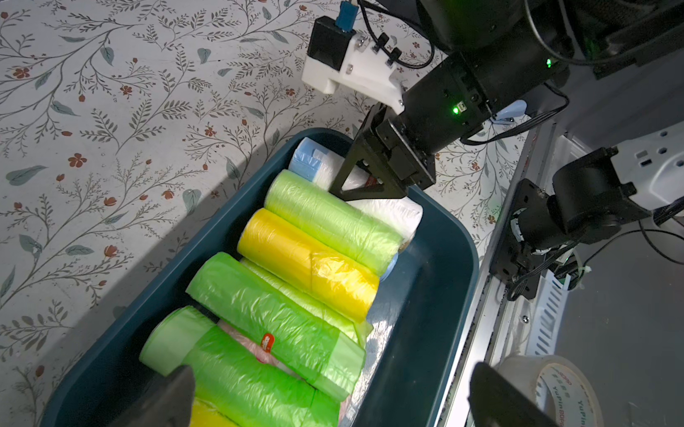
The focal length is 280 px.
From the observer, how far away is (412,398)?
26.1 centimetres

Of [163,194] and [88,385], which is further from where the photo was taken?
[163,194]

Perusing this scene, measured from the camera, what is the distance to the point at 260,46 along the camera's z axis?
0.447m

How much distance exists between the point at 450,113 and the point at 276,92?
286 millimetres

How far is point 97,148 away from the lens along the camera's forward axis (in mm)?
302

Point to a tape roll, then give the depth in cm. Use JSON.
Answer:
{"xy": [564, 397], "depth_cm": 33.8}

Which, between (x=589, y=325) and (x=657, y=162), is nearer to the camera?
(x=657, y=162)

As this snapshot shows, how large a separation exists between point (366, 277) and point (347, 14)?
197mm

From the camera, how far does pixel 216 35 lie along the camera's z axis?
1.396 feet

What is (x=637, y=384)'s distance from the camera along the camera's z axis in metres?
0.402

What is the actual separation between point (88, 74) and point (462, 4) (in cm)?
42.3

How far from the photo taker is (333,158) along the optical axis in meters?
0.291

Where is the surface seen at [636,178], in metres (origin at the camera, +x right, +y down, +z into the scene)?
(0.308, -0.034, 0.306)

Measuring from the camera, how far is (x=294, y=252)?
0.240m

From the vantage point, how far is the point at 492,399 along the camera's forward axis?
0.271 feet

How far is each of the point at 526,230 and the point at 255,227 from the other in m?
0.392

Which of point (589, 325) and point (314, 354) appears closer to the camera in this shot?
point (314, 354)

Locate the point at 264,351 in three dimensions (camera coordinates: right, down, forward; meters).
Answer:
(-0.062, 0.102, 0.215)
